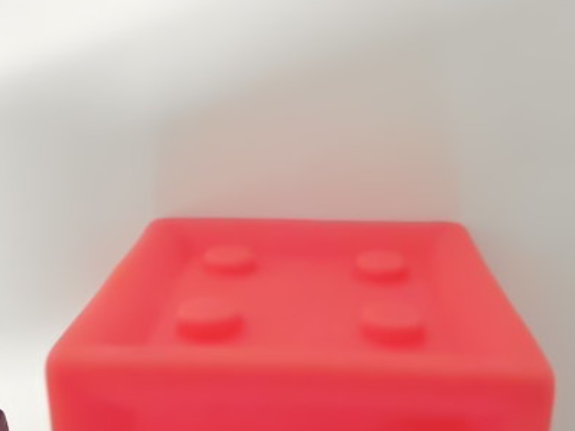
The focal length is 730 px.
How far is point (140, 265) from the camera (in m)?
0.100
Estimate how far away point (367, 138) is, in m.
0.121
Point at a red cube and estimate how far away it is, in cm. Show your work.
Pixel: (298, 402)
Opposite edges: (51, 402), (551, 402)
Span in the image = 551 − 51 = 500 px
Actual span ≈ 5.4 cm
Depth = focal length × actual span / span in the image = 730 × 5.4 / 500 = 7.9 cm
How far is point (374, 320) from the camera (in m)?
0.090
